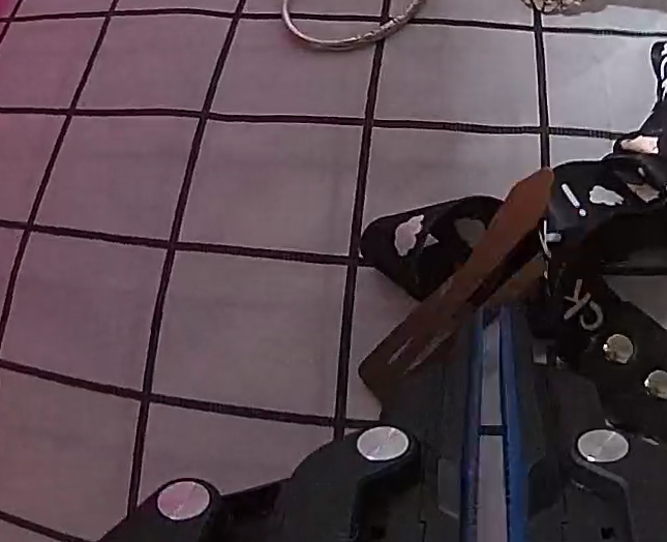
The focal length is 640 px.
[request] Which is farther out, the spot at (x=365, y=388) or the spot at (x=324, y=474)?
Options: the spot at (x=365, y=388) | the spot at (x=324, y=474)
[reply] the spot at (x=365, y=388)
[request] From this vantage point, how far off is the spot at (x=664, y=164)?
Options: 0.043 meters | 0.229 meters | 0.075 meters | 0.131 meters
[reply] 0.131 meters
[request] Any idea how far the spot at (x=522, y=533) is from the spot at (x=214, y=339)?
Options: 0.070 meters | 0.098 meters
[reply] 0.098 meters
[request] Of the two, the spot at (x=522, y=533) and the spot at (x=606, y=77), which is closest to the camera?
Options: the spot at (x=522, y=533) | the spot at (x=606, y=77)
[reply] the spot at (x=522, y=533)
